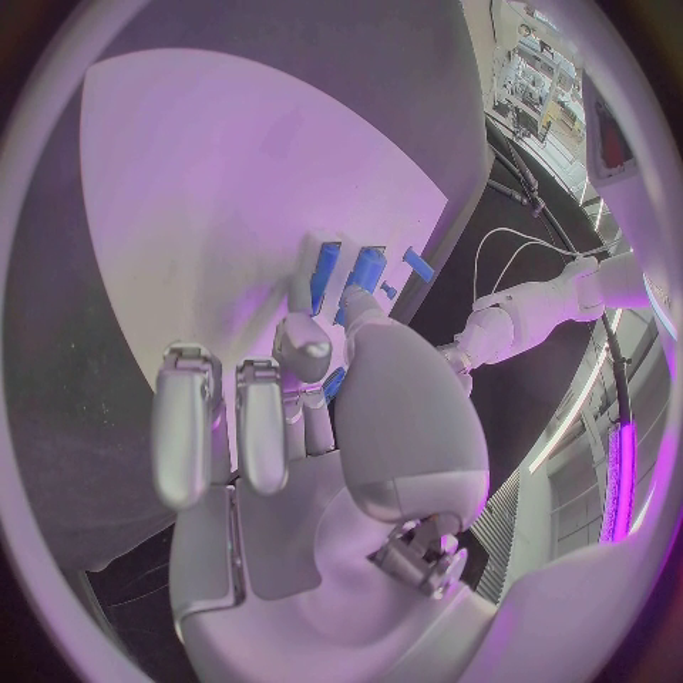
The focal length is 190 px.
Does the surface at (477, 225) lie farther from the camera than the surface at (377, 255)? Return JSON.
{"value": true}

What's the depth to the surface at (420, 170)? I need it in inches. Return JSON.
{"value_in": 6}

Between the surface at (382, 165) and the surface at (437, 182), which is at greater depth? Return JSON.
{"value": "surface at (437, 182)"}

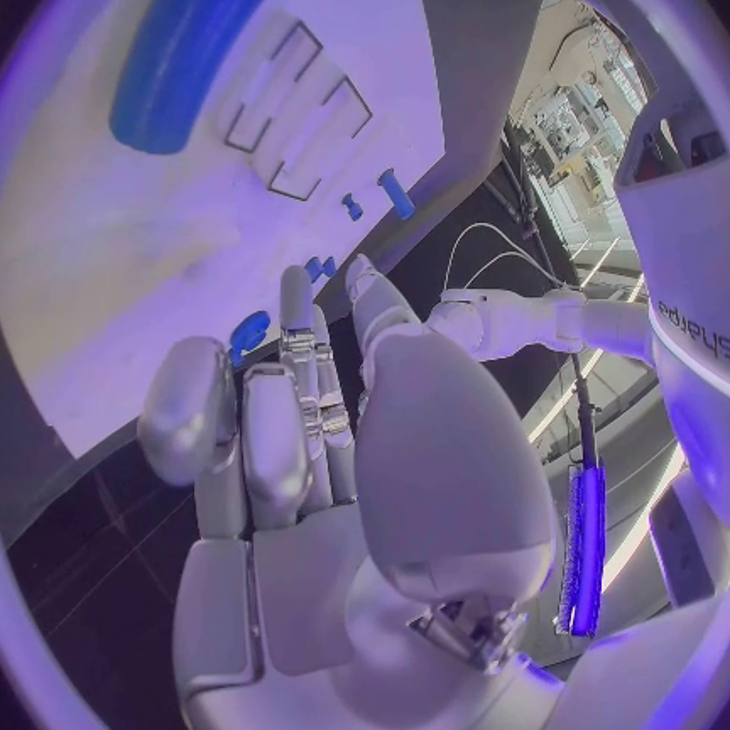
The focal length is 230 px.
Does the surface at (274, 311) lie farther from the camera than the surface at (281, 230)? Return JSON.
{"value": true}

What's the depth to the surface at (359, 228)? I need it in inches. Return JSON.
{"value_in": 11}

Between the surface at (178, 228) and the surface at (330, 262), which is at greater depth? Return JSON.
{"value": "surface at (330, 262)"}

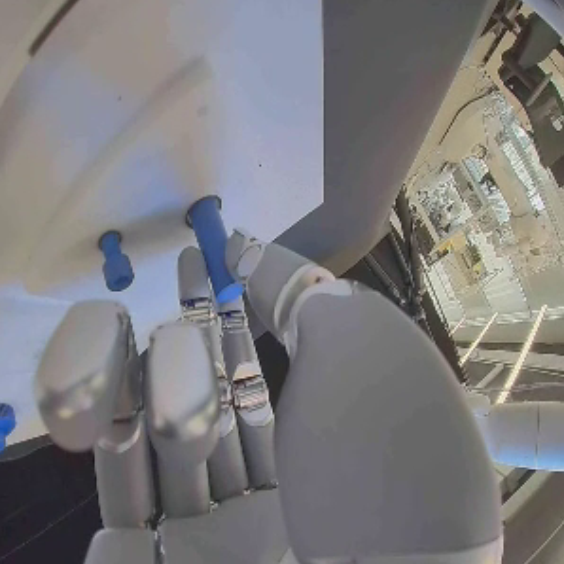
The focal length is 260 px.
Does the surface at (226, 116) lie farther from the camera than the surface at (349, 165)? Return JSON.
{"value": false}

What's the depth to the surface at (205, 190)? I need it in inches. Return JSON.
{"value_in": 5}

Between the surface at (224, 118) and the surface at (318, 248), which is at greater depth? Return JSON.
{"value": "surface at (318, 248)"}

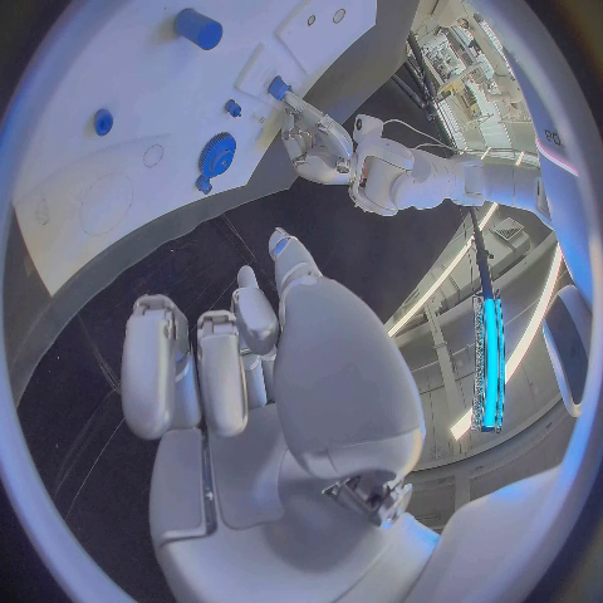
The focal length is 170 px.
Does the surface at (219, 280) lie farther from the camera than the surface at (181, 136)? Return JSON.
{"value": true}

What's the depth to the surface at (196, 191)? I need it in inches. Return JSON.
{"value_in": 9}

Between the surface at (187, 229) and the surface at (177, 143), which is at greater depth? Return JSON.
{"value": "surface at (187, 229)"}

